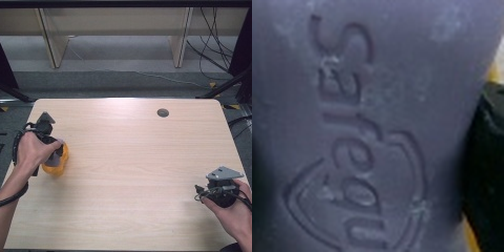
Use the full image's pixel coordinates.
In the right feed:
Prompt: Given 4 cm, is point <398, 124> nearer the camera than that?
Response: No.

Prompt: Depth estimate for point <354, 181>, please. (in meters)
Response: 0.081 m.

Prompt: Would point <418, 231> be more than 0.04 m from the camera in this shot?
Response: Yes.

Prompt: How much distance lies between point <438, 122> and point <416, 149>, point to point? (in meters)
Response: 0.005 m.

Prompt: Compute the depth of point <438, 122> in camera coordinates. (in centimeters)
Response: 8.3 cm.

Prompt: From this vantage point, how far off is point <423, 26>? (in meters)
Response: 0.073 m.

